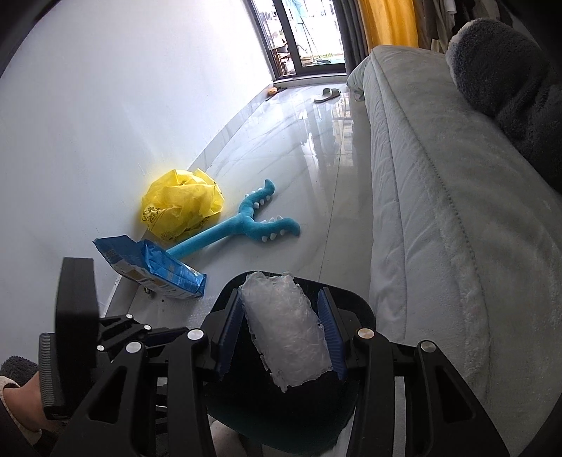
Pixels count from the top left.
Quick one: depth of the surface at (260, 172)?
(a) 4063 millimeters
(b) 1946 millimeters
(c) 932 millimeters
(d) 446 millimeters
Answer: c
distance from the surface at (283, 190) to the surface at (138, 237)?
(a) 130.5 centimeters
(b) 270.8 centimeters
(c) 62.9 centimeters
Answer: c
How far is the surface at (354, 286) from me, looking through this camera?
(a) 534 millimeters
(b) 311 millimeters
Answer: a
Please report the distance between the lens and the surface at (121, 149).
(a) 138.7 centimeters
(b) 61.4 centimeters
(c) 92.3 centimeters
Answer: b
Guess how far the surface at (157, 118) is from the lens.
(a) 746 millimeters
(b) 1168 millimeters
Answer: a
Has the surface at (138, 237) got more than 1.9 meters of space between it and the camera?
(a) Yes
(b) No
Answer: b
